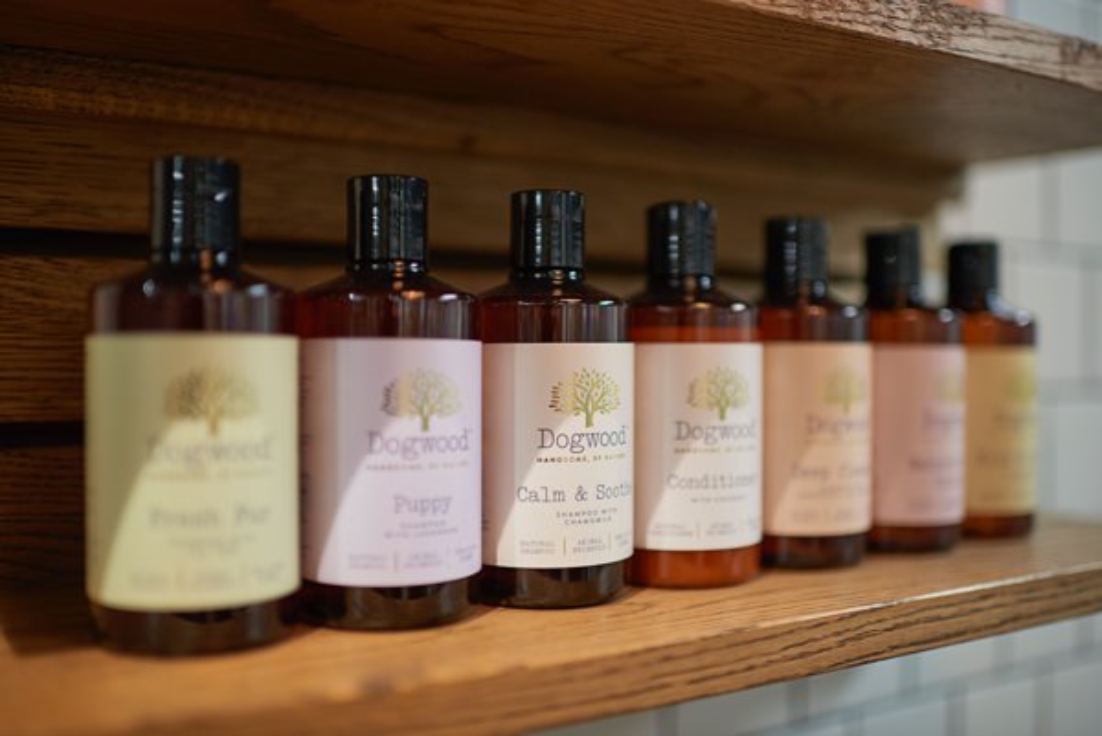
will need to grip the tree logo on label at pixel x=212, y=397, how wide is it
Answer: Around 30 millimeters, I'd say.
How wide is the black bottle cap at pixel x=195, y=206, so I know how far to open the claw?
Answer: About 30 millimeters, judging by the image.
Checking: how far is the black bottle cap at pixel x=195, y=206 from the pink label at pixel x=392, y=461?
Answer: It comes to 112 millimeters.
